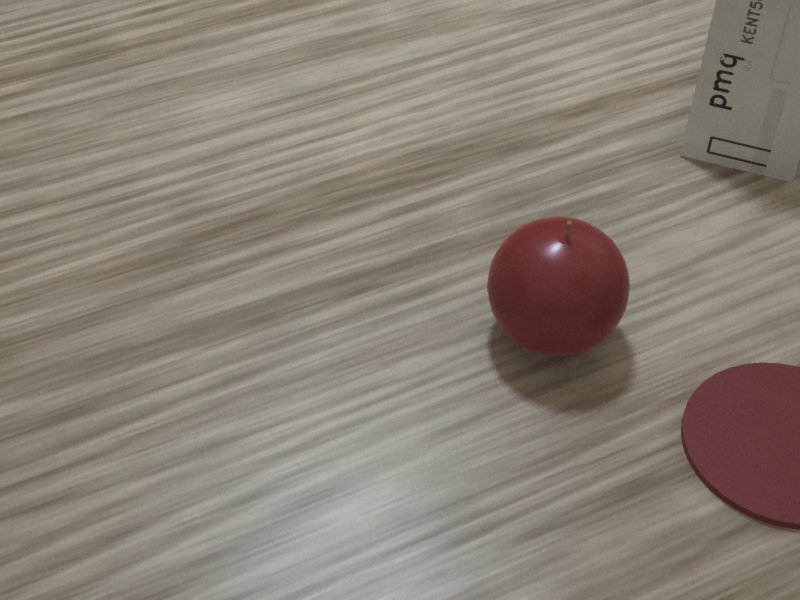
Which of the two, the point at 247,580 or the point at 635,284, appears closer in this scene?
the point at 247,580

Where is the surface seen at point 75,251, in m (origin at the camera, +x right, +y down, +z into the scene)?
(-0.175, -0.026, 0.805)

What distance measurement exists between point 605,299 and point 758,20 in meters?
0.197

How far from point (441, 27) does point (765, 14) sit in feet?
0.778

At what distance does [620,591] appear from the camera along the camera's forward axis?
0.667 m

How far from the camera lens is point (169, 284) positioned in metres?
0.791

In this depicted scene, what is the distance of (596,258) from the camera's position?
0.730 meters

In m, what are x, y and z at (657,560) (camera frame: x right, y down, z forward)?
(0.117, 0.118, 0.680)

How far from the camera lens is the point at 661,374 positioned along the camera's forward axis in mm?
763

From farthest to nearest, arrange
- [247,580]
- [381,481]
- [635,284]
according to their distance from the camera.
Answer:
1. [635,284]
2. [381,481]
3. [247,580]

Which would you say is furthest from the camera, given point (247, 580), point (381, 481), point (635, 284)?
point (635, 284)

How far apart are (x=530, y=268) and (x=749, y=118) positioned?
208 millimetres

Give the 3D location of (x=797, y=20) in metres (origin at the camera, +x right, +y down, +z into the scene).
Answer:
(0.214, -0.150, 0.805)

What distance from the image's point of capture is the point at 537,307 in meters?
0.726

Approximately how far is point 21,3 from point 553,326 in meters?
0.448

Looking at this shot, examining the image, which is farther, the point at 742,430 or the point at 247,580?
the point at 742,430

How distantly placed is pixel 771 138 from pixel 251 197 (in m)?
0.300

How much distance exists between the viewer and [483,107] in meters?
0.914

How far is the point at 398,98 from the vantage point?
36.05 inches

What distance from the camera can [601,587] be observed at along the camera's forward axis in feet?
2.193

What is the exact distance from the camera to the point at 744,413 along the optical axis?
2.432ft

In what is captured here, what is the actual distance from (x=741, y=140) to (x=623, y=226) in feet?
0.303
